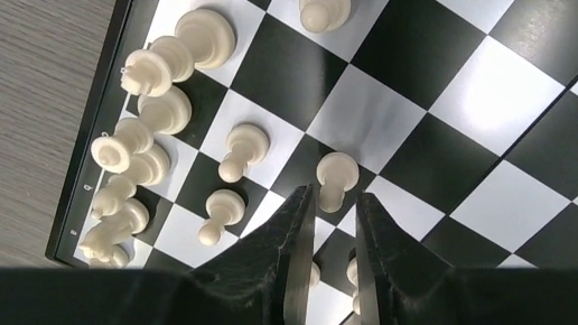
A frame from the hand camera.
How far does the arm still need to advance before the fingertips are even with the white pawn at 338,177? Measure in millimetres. 11 millimetres.
